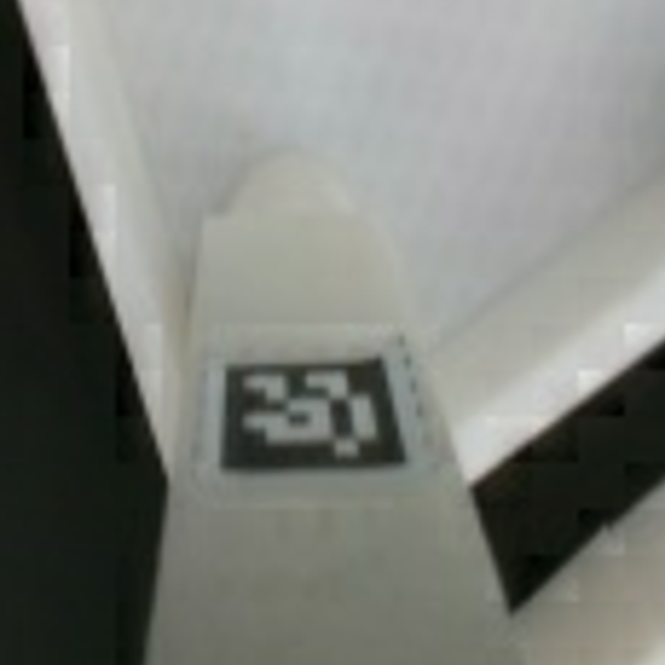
Operator: What's the spatial distance between the spot at pixel (465, 401) and the spot at pixel (586, 320) in centimetres? Roughly is fine. Write numbers in words.
Robot: Two centimetres.
Operator: In this image, which is closer: the spot at pixel (66, 563) or the spot at pixel (586, 320)?
Robot: The spot at pixel (586, 320).
Operator: what depth is the spot at pixel (465, 401) at
Measure in centimetres. Roughly is fine. Write numbers in words.
Robot: Seventeen centimetres.
Operator: Are the camera and the spot at pixel (187, 66) less than 33 centimetres apart? Yes or no?
Robot: Yes.
Operator: Camera-to-spot at pixel (355, 49) range in centimetres? Roughly is fine. Write numbers in words.
Robot: Eighteen centimetres.
